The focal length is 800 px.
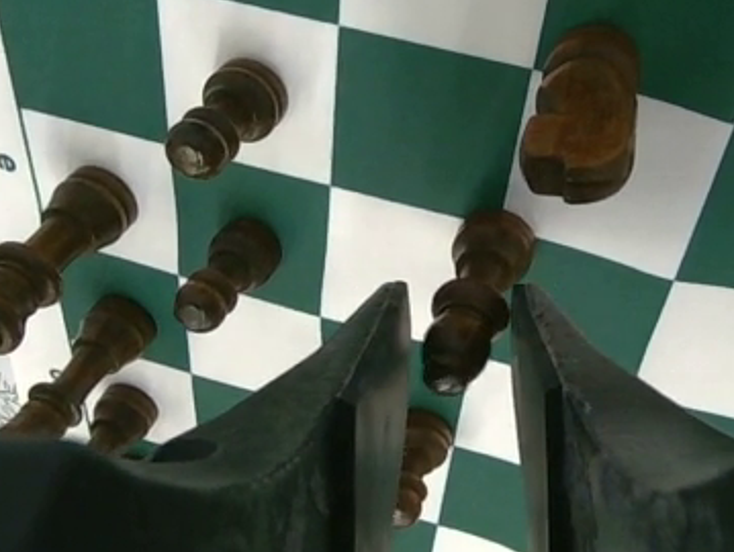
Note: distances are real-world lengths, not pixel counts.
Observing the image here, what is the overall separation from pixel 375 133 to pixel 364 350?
64 millimetres

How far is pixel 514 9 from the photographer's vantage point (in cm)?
13.5

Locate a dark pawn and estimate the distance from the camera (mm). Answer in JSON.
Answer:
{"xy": [481, 264], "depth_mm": 156}

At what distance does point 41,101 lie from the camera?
7.20 inches

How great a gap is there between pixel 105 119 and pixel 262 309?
0.189 ft

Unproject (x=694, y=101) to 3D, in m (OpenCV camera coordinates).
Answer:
(0.058, -0.031, 0.134)

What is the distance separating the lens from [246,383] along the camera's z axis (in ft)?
0.737

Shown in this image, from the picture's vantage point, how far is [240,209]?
0.606 feet

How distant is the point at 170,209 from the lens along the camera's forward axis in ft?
0.628

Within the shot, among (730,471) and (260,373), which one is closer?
(730,471)

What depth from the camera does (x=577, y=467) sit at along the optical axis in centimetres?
7.3

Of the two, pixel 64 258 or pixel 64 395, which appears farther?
pixel 64 395

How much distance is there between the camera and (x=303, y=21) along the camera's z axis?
149mm

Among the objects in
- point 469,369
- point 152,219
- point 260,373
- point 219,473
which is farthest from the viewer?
point 260,373

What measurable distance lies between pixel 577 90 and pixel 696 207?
0.044 metres

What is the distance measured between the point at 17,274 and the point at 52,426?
0.144ft

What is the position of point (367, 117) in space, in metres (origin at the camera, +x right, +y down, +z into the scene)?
(0.000, -0.032, 0.159)

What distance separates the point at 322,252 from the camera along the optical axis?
18.5 cm
